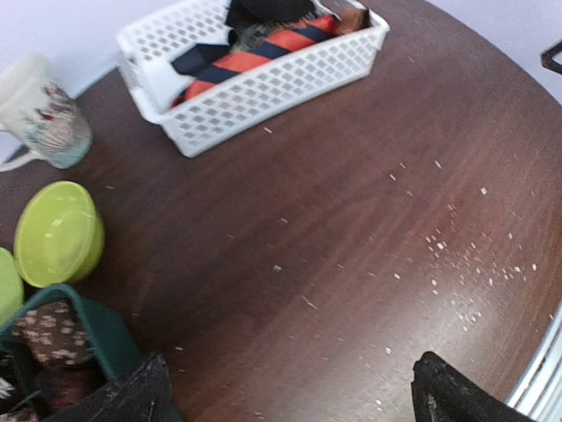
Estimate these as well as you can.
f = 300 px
Depth reading at the surface at (351, 276)?
[A] 27.4 centimeters
[B] 106.8 centimeters
[C] 54.1 centimeters
-> A
Between the surface at (132, 44) and the surface at (467, 337), what's the distance?
[A] 54.7 centimeters
[B] 86.0 centimeters
[C] 34.8 centimeters
-> A
please estimate depth for the surface at (481, 292)
[A] 26.6 centimeters
[B] 45.0 centimeters
[C] 75.9 centimeters
-> A
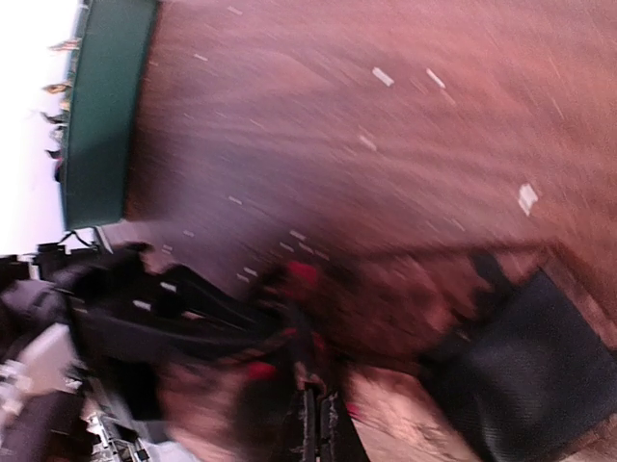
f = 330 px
Depth reading at the surface at (476, 117)?
[A] 5.8 centimeters
[B] 8.9 centimeters
-> B
Between the surface at (416, 146) and the surface at (476, 117), what's the distance?
-> 2.3 centimeters
please estimate depth for the surface at (316, 11)
[A] 12.9 centimeters
[B] 5.9 centimeters
[C] 2.7 centimeters
-> A
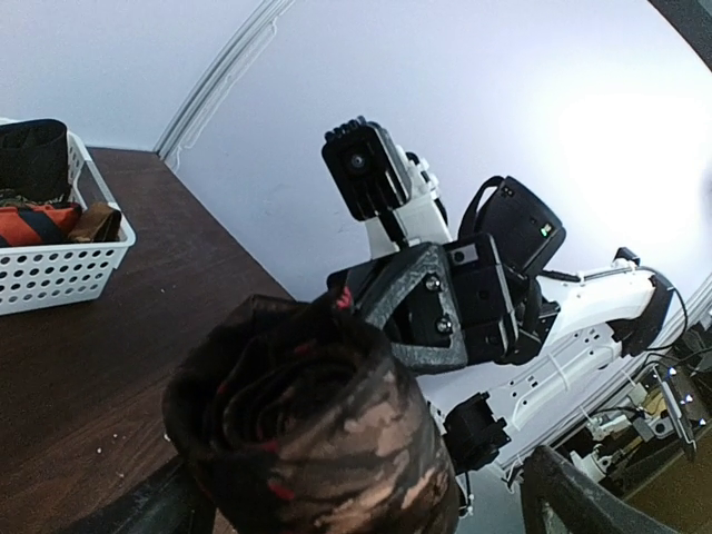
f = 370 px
Depth reading at the surface at (551, 30)?
[A] 53.7 centimeters
[B] 82.7 centimeters
[C] 34.8 centimeters
-> A
Between the surface at (617, 235) and the surface at (551, 30), what's the distance?
[A] 40.5 centimeters
[B] 67.9 centimeters
[C] 113.8 centimeters
-> A
please estimate depth for the surface at (617, 235)
[A] 82.6 centimeters
[B] 164.6 centimeters
[C] 58.6 centimeters
[D] 116.6 centimeters
-> C
